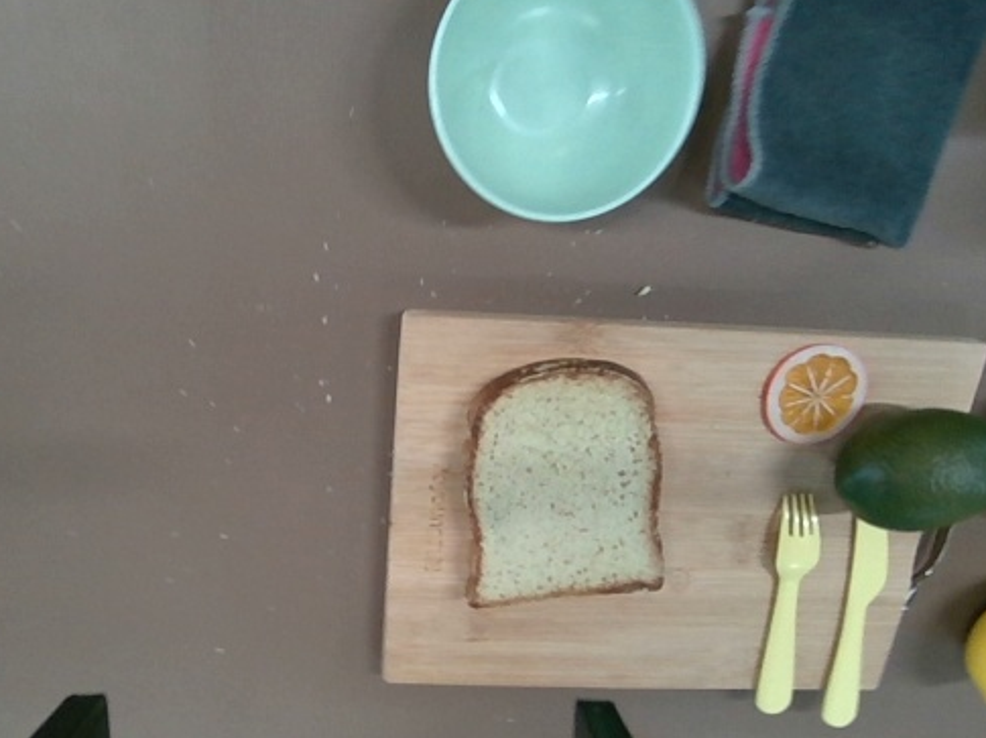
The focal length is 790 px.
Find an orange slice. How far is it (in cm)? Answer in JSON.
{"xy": [814, 393], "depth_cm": 43.5}
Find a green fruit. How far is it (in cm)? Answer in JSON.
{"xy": [917, 468], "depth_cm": 39.7}
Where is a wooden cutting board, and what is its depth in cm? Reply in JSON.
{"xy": [692, 633], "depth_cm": 49.7}
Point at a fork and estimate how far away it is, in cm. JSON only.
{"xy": [799, 529], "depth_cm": 46.3}
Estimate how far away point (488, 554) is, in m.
0.453
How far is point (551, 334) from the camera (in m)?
0.424
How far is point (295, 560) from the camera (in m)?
0.483
